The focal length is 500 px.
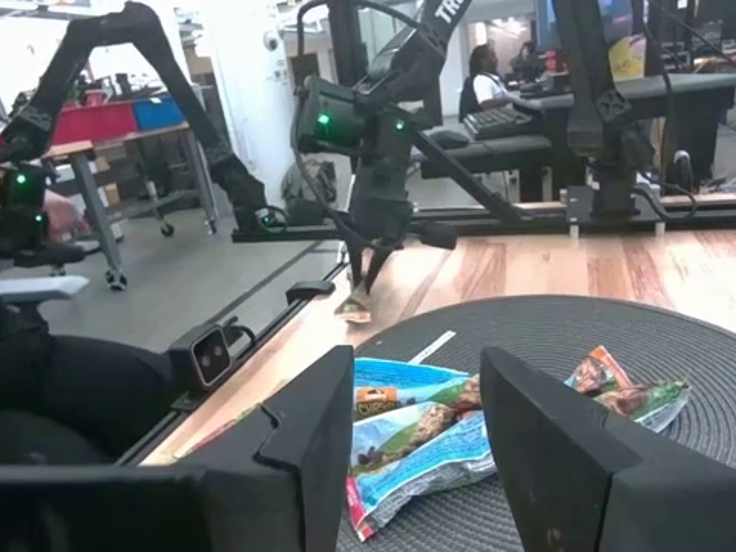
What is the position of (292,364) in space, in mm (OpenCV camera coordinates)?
(-69, 80, 454)

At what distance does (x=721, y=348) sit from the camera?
0.40 meters

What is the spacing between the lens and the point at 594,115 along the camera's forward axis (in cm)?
62.8

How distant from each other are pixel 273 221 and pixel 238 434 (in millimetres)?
776

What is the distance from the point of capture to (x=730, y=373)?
368mm

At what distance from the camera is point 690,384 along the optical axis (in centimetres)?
36.1

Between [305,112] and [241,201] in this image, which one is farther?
[241,201]

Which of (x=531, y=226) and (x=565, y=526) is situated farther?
(x=531, y=226)

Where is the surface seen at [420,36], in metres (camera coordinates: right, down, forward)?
(0.053, -0.242, 0.502)

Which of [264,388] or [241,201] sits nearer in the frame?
[264,388]

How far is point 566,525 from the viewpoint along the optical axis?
0.228 feet

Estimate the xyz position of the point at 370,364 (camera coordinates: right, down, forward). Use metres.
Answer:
(0.002, 0.072, 0.407)

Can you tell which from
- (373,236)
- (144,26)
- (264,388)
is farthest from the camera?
(144,26)

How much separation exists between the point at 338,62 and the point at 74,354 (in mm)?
636

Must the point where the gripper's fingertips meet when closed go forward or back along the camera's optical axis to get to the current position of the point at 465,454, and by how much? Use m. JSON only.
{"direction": "forward", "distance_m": 0.193}

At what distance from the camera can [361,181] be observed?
527 millimetres

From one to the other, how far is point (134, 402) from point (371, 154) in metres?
0.59

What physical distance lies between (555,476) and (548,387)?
1.6 cm

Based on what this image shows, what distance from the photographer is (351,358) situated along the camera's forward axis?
10.1 centimetres

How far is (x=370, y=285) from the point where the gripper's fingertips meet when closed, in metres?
0.46

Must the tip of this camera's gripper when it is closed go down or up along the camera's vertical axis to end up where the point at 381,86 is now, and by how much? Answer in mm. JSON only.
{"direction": "up", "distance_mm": 213}

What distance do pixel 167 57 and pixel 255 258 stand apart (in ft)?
8.71

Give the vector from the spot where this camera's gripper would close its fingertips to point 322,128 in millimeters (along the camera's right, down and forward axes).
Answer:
(-57, -169, 397)

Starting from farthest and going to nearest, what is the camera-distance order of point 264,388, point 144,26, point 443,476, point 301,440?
point 144,26 > point 264,388 > point 443,476 > point 301,440

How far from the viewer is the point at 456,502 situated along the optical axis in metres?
0.30

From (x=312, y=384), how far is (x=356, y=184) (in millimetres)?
464

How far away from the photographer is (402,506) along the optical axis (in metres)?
0.29
